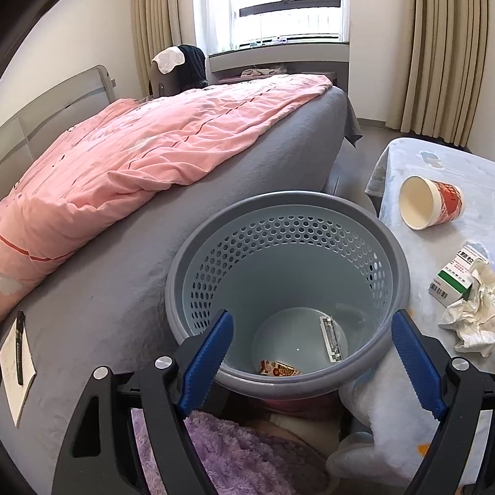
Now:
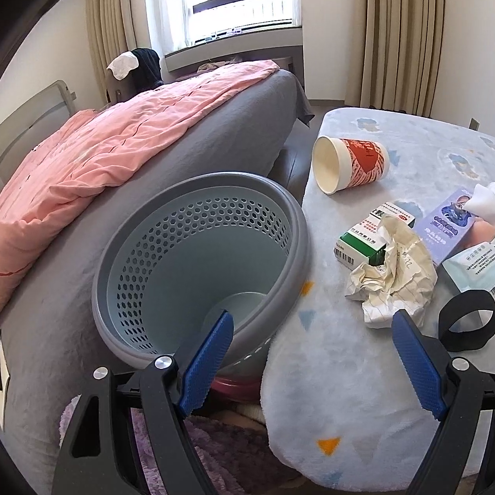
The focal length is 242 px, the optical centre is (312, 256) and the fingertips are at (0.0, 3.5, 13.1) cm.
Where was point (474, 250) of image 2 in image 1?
out of view
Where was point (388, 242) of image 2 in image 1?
[480, 283]
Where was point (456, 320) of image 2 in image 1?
out of view
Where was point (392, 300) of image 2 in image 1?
[479, 330]
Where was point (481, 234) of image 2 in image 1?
out of view
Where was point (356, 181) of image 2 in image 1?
[440, 221]
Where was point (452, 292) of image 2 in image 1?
out of view
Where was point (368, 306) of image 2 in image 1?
[464, 334]
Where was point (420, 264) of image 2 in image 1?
out of view
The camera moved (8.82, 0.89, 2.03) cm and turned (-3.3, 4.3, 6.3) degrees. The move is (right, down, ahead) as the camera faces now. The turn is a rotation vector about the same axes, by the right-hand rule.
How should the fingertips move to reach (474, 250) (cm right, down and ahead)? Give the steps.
In image 1: out of view, so can't triangulate
Depth ≈ 18.6 cm
Right of the camera ≈ 15.0 cm
Down from the camera ≈ -0.5 cm
Offset = (right, down, depth) − fingertips = (15.0, -0.5, 18.6) − (0.0, 3.5, 13.1) = (15.0, -4.0, 5.5) cm
Would closing now pinch that exact spot? no
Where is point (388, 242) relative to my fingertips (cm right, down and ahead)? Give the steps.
In image 1: (480, 283)
Lens distortion: too large to triangulate
Depth ≈ 18.3 cm
Right of the camera ≈ 5.9 cm
Down from the camera ≈ -1.1 cm
Offset = (right, down, depth) − fingertips = (5.9, -1.1, 18.3) − (0.0, 3.5, 13.1) = (5.9, -4.6, 5.2) cm
Would closing now pinch that exact spot? no
